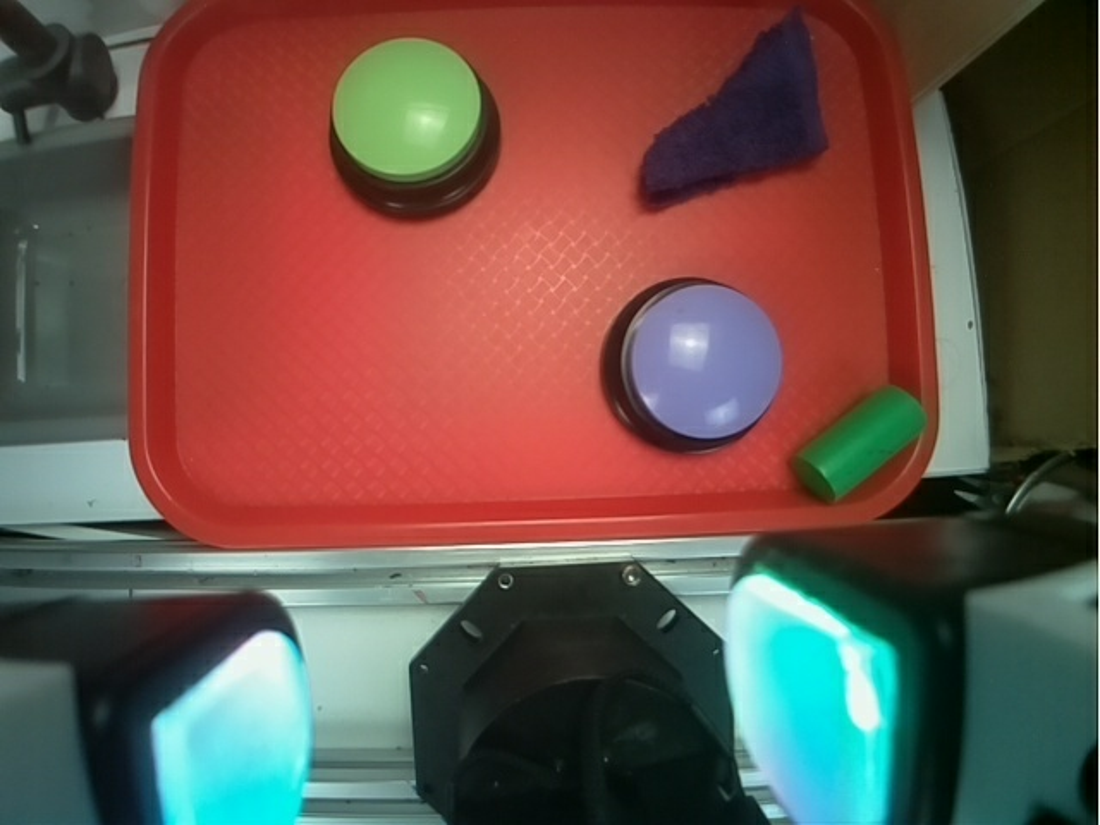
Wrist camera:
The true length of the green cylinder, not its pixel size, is 3 inches.
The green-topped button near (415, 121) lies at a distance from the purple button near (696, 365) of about 7 inches.
